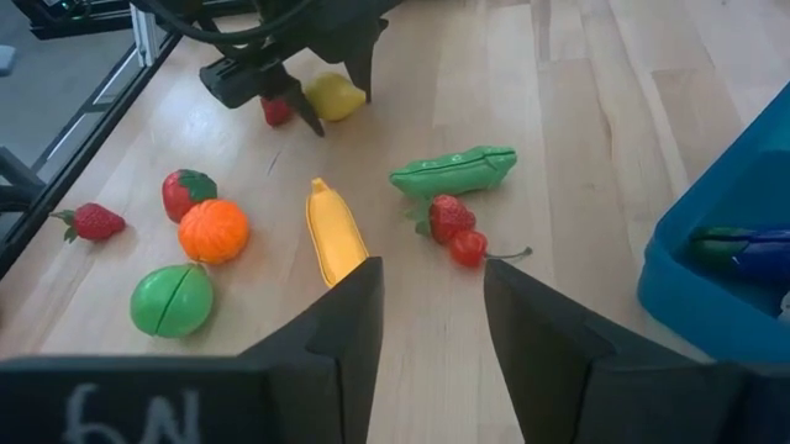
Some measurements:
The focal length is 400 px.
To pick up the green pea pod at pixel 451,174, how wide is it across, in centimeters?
I'd put it at 3.0 centimeters.
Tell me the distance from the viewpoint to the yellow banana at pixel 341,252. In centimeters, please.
Looks like 26.7 centimeters.
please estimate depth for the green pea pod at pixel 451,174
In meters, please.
About 0.295 meters from the camera.
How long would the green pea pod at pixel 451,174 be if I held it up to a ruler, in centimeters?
It's about 9.0 centimeters long.
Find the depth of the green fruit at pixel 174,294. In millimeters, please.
261 millimeters.
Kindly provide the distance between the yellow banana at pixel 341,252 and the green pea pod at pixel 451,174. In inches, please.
Just about 3.9 inches.
